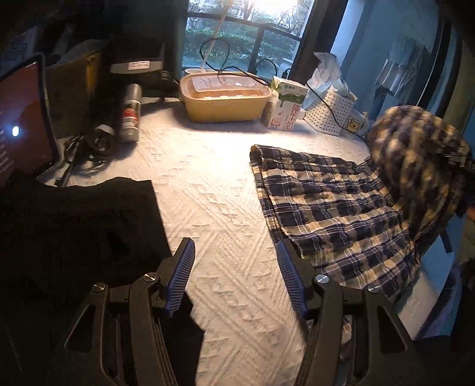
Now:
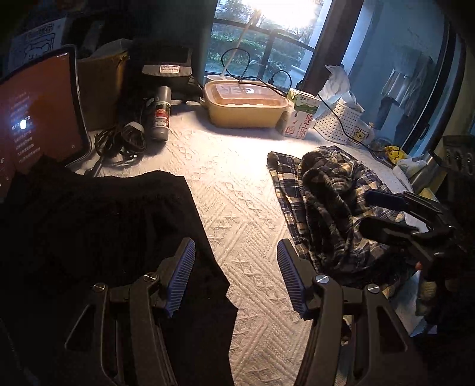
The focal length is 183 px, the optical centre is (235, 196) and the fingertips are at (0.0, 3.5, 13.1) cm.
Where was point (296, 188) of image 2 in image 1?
[283, 186]
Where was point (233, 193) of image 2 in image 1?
[205, 197]
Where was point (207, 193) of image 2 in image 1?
[175, 198]
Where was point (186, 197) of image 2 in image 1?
[150, 205]
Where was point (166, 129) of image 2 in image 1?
[135, 129]
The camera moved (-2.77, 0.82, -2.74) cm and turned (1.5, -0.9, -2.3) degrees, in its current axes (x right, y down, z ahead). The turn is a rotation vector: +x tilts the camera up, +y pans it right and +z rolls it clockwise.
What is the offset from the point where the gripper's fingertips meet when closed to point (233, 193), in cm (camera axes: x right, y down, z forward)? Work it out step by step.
In image 1: (205, 197)
Lens distortion: small
With the camera's turn undone = (205, 197) rotated by (-1.5, 0.9, 2.3) degrees = (208, 201)
Shift in x = 208 - 233 = -25 px
Pixels from centre = 208 - 235 = -27 px
Depth = (focal length · move right - pixels from centre · move ahead) / shift = (183 · (-2.77) - (-27) · (-2.74)) / (-25) = (-506.91 - 73.98) / (-25) = -580.89 / (-25) = 23.2 cm
Right of the camera = (x - centre x) · depth / focal length = (233 - 235) · 23.2 / 183 = -0.3 cm
Down from the camera = (y - centre y) · depth / focal length = (193 - 196) · 23.2 / 183 = -0.4 cm
Offset = (right, down, depth) - fingertips = (-0.3, -0.4, 23.2) - (0.0, 3.5, 13.1) = (-0.3, -3.9, 10.1) cm
Between the fingers? no
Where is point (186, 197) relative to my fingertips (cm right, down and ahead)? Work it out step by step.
In image 1: (150, 205)
Lens distortion: too large to triangulate
Estimated depth ≈ 19.3 cm
Right of the camera = (x - centre x) · depth / focal length = (186 - 235) · 19.3 / 183 = -5.2 cm
Down from the camera = (y - centre y) · depth / focal length = (197 - 196) · 19.3 / 183 = 0.1 cm
Offset = (right, down, depth) - fingertips = (-5.2, 0.1, 19.3) - (0.0, 3.5, 13.1) = (-5.2, -3.4, 6.2) cm
Between the fingers? no
